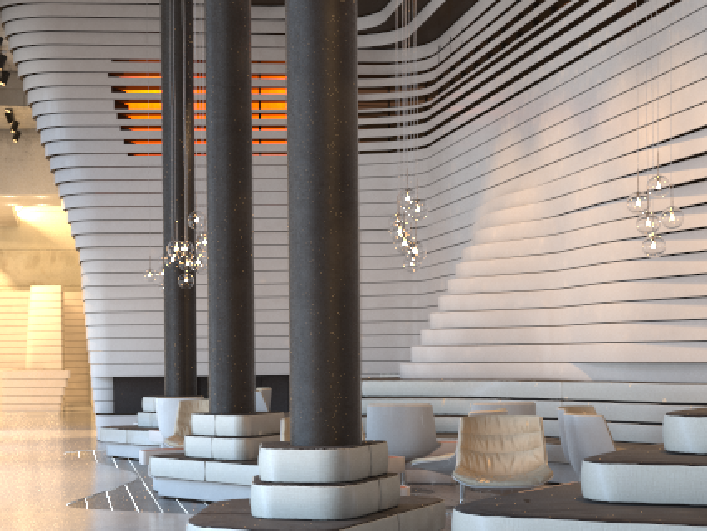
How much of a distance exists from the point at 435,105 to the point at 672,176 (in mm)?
7675

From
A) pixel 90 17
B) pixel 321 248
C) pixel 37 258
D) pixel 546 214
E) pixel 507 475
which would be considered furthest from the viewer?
pixel 37 258

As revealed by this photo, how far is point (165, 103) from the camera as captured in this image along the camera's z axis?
1733 centimetres

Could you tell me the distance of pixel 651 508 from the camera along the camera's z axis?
5743 millimetres

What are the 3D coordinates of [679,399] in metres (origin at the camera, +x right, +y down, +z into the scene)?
(2.74, 1.12, 12.12)

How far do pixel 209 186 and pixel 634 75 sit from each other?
3.69 metres

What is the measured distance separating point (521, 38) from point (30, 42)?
25.3ft

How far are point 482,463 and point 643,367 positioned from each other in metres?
3.52

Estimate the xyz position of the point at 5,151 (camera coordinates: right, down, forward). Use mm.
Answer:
(-7527, -2438, 32584)

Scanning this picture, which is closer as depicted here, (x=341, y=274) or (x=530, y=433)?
(x=341, y=274)

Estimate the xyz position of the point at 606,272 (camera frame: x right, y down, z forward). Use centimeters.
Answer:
(227, 7, 1305)

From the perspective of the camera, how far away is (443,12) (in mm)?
18373

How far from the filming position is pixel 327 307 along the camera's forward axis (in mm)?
7547

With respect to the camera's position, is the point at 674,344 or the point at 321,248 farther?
the point at 674,344

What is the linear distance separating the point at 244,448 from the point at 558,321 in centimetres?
404

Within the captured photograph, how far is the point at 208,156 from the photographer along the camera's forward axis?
39.5ft

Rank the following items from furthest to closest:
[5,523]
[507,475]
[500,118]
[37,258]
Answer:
[37,258] → [500,118] → [5,523] → [507,475]

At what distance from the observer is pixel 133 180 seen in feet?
67.2

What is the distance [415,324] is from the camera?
19.8 meters

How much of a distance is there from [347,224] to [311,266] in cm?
29

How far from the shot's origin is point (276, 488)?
7.34 metres

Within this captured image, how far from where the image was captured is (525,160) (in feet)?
50.5

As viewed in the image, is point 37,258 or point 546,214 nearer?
point 546,214
